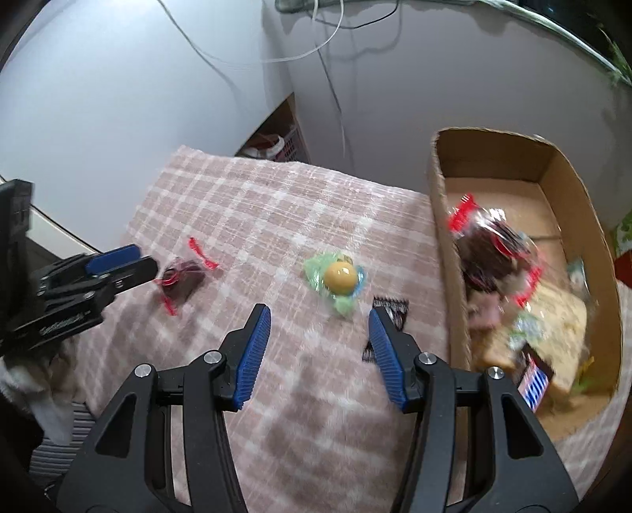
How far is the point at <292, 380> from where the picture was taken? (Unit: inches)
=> 6.9 inches.
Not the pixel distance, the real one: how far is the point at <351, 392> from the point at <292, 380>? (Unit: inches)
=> 1.9 inches.
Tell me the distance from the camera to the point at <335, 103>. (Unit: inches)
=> 22.9 inches.
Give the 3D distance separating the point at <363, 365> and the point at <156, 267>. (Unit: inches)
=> 6.9 inches.
